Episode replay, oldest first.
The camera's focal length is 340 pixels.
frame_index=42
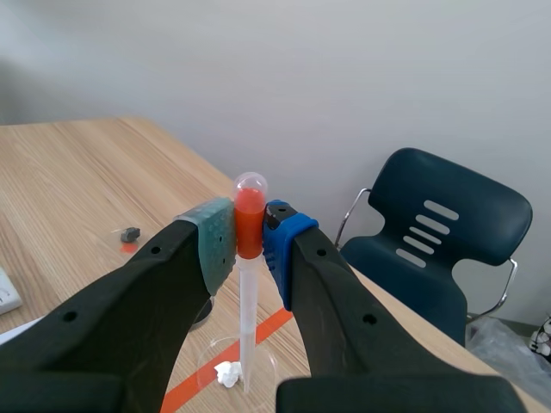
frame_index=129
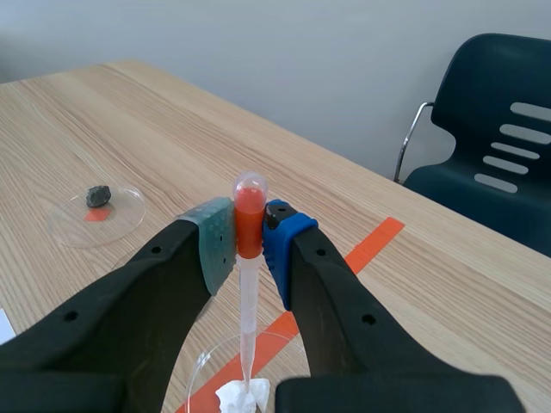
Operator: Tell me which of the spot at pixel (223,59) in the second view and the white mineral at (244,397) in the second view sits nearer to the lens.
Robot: The white mineral at (244,397) in the second view sits closer.
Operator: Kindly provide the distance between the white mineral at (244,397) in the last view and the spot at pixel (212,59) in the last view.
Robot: Best guess: 904 millimeters.
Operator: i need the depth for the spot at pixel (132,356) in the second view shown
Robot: The camera is 69 millimeters from the spot at pixel (132,356) in the second view shown.
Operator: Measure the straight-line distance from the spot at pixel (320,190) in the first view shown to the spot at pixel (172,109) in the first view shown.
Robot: Best guess: 571 millimeters.
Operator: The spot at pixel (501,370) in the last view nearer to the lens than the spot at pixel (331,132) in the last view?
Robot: yep
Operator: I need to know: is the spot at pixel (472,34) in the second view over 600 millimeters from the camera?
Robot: yep
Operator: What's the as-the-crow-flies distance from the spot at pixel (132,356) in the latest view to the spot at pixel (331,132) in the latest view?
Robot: approx 1010 millimeters
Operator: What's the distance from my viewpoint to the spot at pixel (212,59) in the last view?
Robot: The spot at pixel (212,59) in the last view sits about 929 millimeters away.
